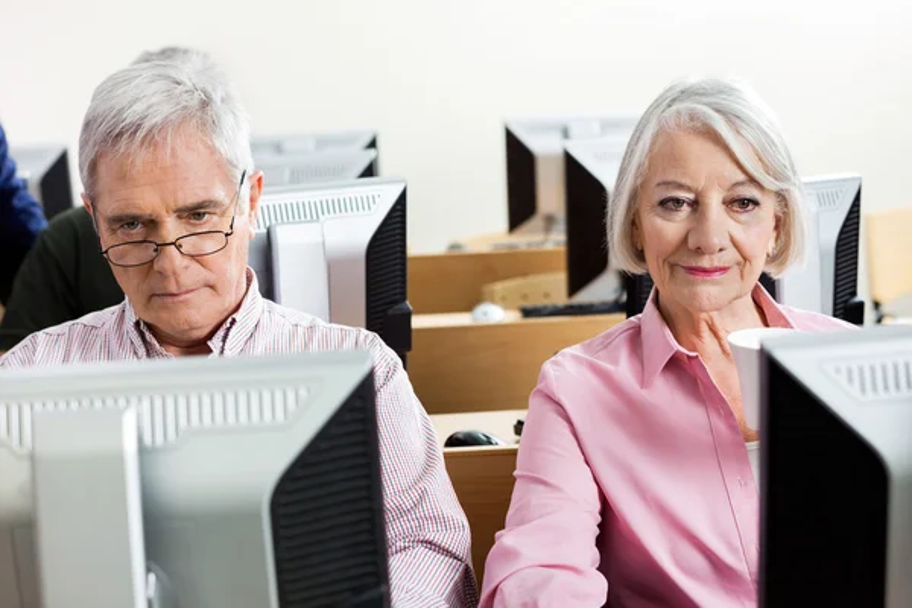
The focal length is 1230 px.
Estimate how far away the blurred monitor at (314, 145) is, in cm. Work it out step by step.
Edge pixels: (251, 146), (376, 138)
Real size ≈ 34.7 cm
Apparent size = √((376 - 251)² + (146 - 138)²) = 125 px
Depth = focal length · real size / apparent size = 1230 · 34.7 / 125 = 341.4 cm
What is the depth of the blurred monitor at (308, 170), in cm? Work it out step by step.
Edge pixels: (257, 168), (376, 158)
Real size ≈ 28.4 cm
Apparent size = √((376 - 257)² + (168 - 158)²) = 119 px
Depth = focal length · real size / apparent size = 1230 · 28.4 / 119 = 293.5 cm
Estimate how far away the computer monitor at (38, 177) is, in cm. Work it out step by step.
Edge pixels: (48, 144), (48, 220)
Real size ≈ 23.9 cm
Apparent size = 220 - 144 = 76 px
Depth = focal length · real size / apparent size = 1230 · 23.9 / 76 = 386.8 cm
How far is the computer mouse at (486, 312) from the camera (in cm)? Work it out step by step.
Edge pixels: (471, 312), (505, 312)
Real size ≈ 8.8 cm
Apparent size = 505 - 471 = 34 px
Depth = focal length · real size / apparent size = 1230 · 8.8 / 34 = 318.4 cm
